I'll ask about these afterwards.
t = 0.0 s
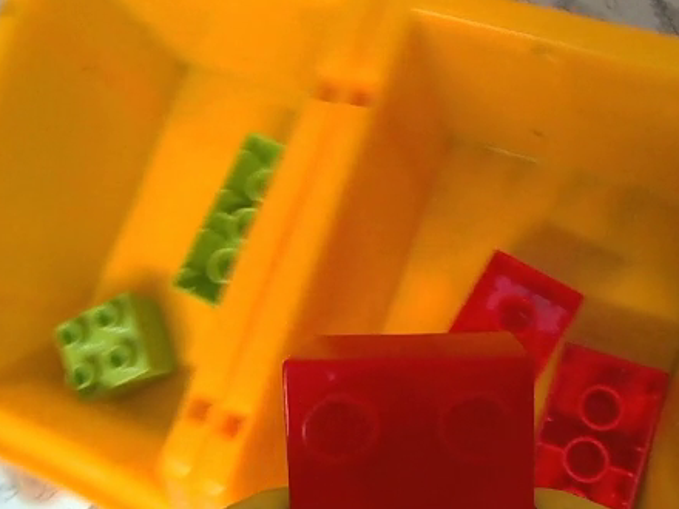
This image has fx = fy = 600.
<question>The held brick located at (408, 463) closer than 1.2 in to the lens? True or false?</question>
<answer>false</answer>
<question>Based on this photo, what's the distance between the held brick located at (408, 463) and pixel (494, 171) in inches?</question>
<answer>approx. 6.4 in</answer>
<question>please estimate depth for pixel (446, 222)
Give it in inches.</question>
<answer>approx. 8.7 in</answer>
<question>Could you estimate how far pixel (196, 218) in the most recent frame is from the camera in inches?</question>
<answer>approx. 10.0 in</answer>
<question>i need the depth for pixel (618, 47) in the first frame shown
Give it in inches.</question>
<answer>approx. 5.5 in</answer>
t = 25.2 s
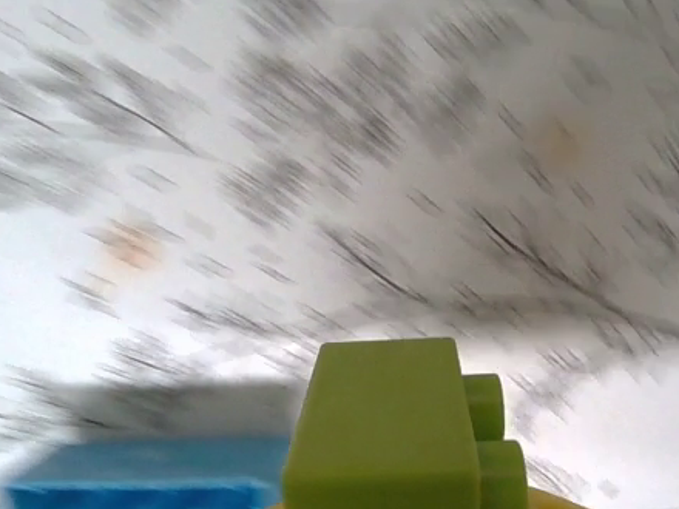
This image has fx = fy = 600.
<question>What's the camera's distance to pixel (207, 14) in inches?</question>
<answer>approx. 5.2 in</answer>
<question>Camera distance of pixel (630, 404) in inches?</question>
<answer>approx. 4.9 in</answer>
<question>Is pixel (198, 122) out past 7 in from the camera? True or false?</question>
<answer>false</answer>
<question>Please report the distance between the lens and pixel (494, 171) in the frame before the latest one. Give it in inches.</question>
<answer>approx. 8.6 in</answer>
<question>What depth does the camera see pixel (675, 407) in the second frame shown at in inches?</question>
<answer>approx. 4.8 in</answer>
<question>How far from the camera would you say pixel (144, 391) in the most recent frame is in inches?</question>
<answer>approx. 6.0 in</answer>
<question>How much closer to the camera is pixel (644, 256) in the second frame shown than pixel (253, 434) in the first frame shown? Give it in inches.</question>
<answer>1.2 in</answer>
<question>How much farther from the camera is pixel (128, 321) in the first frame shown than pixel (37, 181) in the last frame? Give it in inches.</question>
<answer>3.2 in</answer>
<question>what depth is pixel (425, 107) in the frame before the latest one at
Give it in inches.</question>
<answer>approx. 7.3 in</answer>
